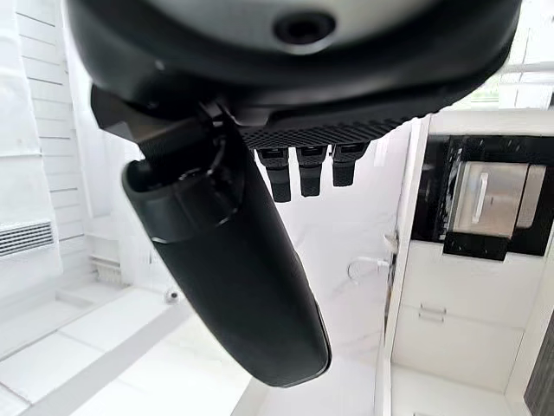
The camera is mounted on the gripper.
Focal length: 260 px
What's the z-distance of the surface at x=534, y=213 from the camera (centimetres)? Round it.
Close to 111 centimetres.
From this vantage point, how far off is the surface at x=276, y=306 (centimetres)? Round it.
Estimated at 7 centimetres.
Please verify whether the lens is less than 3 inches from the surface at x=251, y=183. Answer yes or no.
yes
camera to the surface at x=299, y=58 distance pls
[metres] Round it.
Depth: 0.05 metres.
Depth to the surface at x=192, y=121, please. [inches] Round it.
The depth is 2 inches.
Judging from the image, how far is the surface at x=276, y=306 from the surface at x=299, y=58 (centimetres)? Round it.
Best guess: 6 centimetres.
